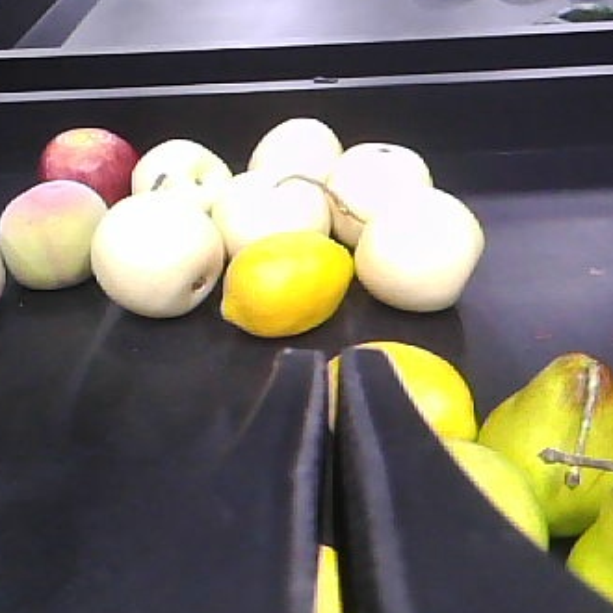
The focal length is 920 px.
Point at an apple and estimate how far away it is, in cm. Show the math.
Pixel: (156, 253)
Edges: (130, 308), (185, 199)
Size in the image = √((185 − 130)² + (308 − 199)²) = 122 px
Actual size ≈ 8.0 cm
Depth = focal length × actual size / size in the image = 920 × 8.0 / 122 = 60.3 cm
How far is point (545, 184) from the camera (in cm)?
77.5
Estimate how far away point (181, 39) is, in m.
1.172
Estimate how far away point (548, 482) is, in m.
0.407
